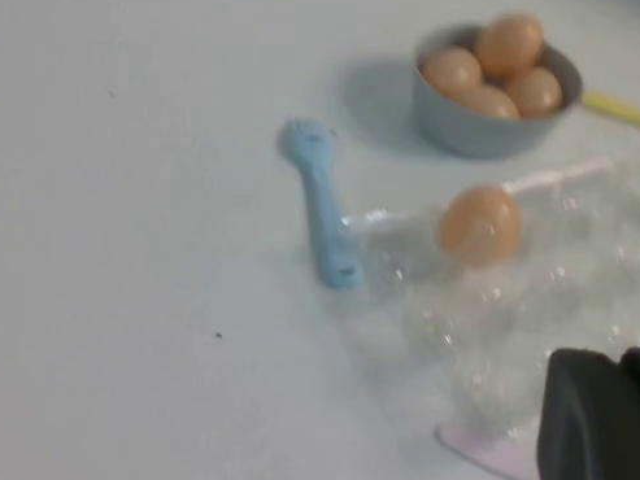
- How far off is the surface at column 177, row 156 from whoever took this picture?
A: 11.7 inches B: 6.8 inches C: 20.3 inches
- C
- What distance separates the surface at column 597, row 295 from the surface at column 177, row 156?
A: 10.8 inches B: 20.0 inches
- A
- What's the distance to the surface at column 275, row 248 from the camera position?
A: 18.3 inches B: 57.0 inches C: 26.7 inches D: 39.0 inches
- A
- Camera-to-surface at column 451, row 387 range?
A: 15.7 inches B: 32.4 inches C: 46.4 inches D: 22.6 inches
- A
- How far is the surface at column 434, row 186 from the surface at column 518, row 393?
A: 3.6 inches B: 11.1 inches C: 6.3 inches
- C
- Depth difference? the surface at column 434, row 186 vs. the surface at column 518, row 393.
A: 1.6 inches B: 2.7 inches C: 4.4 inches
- C
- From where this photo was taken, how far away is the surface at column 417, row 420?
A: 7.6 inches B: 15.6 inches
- B
